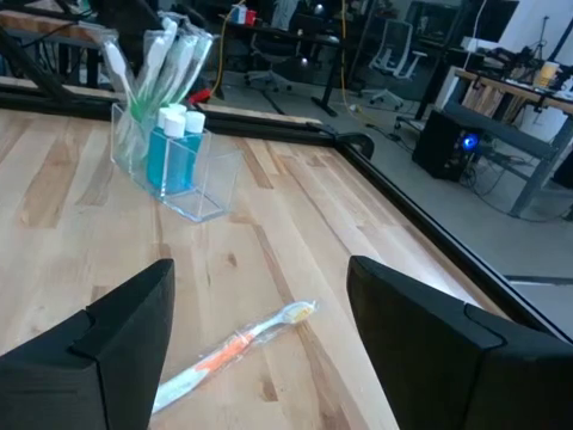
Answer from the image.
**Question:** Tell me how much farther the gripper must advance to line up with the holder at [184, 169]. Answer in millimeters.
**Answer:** Roughly 359 millimetres.

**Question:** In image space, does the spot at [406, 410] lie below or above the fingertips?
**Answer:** The spot at [406, 410] appears below the fingertips in the photo.

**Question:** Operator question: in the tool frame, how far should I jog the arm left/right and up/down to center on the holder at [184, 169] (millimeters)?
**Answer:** It's 67 millimetres to the left and 60 millimetres down.

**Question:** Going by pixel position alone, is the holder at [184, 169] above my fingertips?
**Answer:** Yes.

